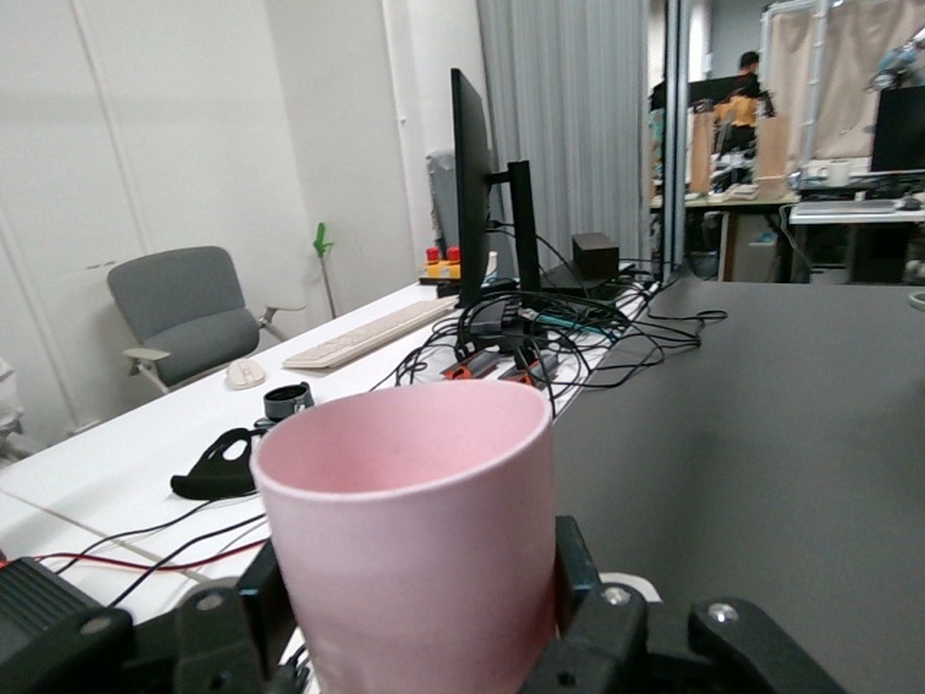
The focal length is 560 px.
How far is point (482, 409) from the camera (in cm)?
15.0
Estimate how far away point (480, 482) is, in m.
0.10
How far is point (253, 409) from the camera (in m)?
0.92
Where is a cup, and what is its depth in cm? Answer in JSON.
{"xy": [409, 498], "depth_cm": 9.5}
